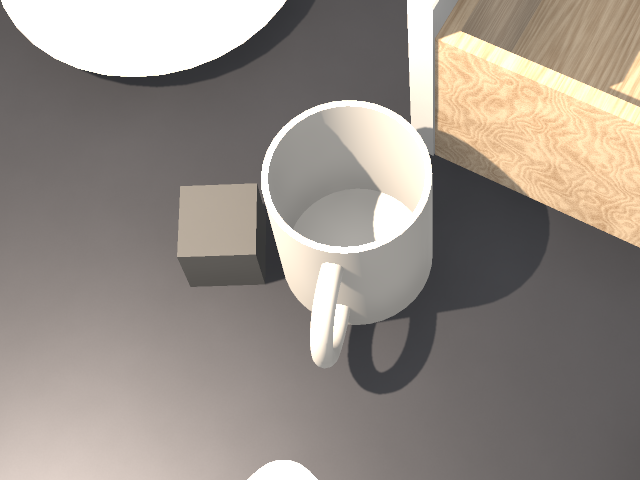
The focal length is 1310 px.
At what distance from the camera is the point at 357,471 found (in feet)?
1.981

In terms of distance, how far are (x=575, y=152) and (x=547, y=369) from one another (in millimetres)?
106

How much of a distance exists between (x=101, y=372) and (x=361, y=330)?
127mm

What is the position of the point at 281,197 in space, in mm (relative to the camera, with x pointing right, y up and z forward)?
(-18, 20, 612)

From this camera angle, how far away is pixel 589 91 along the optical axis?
54.0 centimetres

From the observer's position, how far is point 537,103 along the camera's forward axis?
559 mm

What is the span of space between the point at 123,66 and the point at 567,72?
227 millimetres

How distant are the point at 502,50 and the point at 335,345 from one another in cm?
15.2

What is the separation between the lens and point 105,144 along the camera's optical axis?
685 millimetres

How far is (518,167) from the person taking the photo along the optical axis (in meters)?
0.618

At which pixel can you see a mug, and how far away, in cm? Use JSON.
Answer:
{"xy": [348, 202], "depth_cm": 65.5}

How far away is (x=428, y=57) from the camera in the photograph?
0.569m

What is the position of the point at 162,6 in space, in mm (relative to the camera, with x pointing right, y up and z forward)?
(-85, 127, 713)

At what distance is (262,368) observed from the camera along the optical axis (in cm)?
62.8

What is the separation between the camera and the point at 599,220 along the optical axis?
0.621 metres

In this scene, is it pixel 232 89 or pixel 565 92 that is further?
pixel 232 89

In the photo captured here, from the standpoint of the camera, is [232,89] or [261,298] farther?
[232,89]

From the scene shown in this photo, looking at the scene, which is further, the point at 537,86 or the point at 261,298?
the point at 261,298
